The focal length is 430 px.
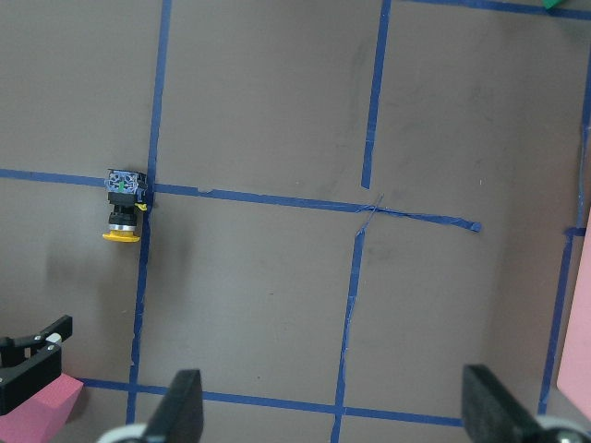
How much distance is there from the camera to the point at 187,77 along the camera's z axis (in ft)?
1.570

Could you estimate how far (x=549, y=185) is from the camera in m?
0.479

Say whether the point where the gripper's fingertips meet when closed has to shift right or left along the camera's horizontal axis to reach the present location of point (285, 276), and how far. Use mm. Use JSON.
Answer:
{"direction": "left", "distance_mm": 25}

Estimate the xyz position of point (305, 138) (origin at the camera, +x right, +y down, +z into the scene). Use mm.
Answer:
(9, -94, 480)

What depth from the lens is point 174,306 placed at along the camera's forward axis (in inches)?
19.52

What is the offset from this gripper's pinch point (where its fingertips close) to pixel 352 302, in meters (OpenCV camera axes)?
(0.051, 0.033, 0.331)

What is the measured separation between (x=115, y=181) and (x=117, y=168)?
1.31 inches

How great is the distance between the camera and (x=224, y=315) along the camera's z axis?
495mm

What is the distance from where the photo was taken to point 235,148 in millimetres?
483

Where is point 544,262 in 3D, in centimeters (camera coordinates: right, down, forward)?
(28.1, 4.5, 48.5)

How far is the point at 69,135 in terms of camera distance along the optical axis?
0.486 meters

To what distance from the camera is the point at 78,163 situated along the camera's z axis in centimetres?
48.8

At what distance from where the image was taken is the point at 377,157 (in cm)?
48.0

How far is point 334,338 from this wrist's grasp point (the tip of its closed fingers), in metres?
0.344

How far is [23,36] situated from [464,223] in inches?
21.23

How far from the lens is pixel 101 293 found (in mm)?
497

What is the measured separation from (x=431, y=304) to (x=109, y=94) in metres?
0.435

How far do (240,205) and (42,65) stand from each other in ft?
0.896

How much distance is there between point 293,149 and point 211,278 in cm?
17.4

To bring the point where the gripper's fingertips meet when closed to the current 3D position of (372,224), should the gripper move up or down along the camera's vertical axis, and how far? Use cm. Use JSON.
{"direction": "up", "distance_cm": 5.6}

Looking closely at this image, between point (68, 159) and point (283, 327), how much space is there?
1.024 feet

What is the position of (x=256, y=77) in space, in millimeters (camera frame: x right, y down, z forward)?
(-45, -162, 477)
